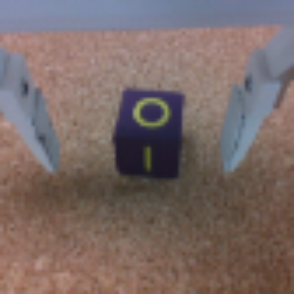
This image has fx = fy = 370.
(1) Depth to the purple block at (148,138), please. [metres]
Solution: 0.185 metres
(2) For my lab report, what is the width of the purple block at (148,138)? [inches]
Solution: 1.3 inches
